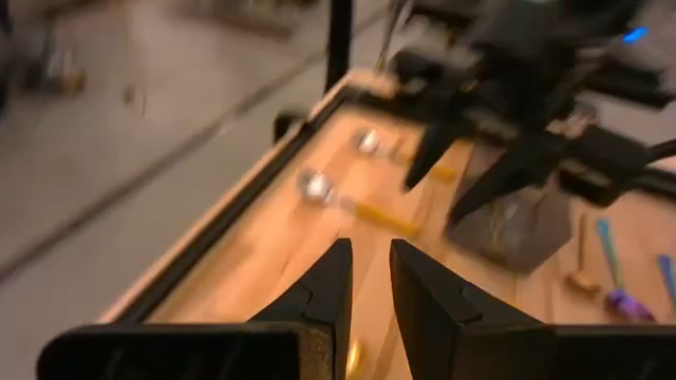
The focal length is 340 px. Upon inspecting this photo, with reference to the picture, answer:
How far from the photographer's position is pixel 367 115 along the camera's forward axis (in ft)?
2.289

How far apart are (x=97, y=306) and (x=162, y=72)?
199.3 cm

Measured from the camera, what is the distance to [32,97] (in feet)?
7.076

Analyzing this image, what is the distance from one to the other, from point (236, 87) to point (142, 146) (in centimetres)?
88.9

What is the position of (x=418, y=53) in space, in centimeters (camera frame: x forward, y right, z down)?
(27.5, 6.3, -11.3)

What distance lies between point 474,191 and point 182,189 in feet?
5.590

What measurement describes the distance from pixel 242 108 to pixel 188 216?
103.5cm

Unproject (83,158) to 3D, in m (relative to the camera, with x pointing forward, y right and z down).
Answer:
(1.792, -1.361, -0.181)

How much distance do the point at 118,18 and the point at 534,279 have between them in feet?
13.579

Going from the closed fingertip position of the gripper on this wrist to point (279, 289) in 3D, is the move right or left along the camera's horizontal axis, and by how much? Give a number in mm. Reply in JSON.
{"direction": "left", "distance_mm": 80}

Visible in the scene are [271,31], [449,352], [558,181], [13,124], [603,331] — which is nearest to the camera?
[603,331]

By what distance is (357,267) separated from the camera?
16.53 inches

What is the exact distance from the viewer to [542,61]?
0.632 ft

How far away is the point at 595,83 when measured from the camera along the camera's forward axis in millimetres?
844

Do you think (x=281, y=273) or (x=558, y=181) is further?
(x=281, y=273)

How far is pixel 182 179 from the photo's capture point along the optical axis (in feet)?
5.733

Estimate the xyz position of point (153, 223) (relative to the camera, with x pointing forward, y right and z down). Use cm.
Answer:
(152.1, -83.8, 13.5)

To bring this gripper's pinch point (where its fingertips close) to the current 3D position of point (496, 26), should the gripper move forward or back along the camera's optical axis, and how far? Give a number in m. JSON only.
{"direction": "forward", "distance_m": 0.093}

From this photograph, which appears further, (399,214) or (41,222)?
(41,222)

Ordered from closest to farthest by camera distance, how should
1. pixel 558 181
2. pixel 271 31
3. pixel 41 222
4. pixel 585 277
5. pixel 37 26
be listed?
pixel 558 181, pixel 585 277, pixel 41 222, pixel 37 26, pixel 271 31

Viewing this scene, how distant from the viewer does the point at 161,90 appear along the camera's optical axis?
2.403m

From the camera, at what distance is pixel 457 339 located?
0.059 m

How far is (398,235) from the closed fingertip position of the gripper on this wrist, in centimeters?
36.5

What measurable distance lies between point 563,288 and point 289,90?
243.7 centimetres

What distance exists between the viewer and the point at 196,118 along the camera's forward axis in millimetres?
2185

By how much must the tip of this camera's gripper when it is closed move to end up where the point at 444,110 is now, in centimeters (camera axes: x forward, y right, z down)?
(14.6, 6.7, -8.1)

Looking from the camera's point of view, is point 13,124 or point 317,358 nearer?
point 317,358
